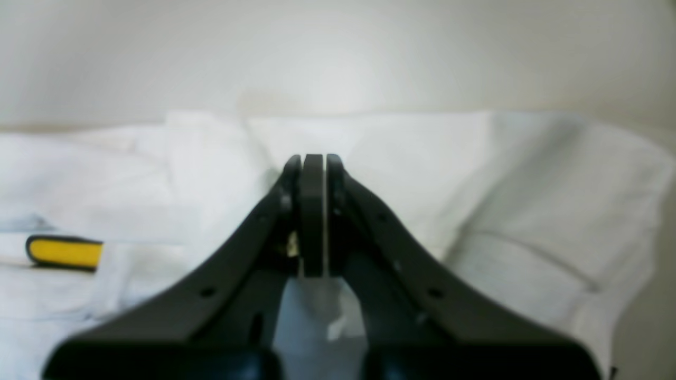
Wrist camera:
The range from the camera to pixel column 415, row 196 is 151 millimeters.
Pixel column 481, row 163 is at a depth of 150 millimeters.
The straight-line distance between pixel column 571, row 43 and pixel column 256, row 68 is 164 millimeters.
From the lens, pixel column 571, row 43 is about 149 millimeters away.
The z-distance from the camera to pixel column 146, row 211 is 138 millimeters.
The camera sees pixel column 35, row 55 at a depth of 154 millimeters.
